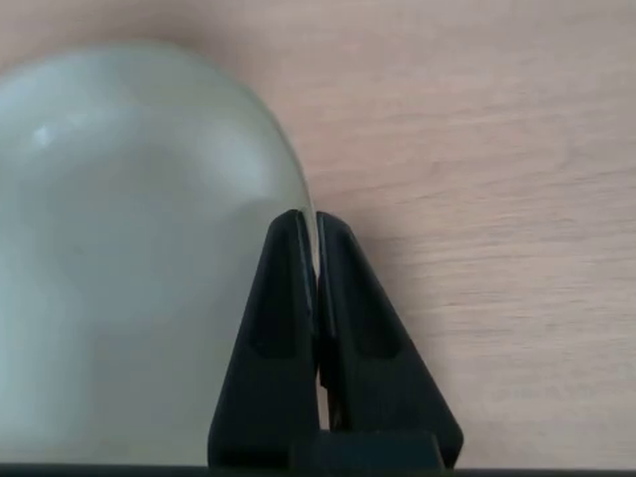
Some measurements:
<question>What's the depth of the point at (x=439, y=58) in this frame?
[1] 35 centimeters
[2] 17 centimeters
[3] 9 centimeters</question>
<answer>[2] 17 centimeters</answer>
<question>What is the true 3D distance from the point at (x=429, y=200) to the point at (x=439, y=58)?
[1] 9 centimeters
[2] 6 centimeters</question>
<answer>[2] 6 centimeters</answer>
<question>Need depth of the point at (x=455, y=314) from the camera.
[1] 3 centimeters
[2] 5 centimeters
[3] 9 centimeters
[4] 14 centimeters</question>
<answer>[4] 14 centimeters</answer>
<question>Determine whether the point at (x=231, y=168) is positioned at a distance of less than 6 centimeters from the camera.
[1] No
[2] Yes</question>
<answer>[1] No</answer>
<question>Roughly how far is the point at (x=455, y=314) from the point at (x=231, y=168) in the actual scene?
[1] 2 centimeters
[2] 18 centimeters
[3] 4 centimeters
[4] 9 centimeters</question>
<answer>[4] 9 centimeters</answer>
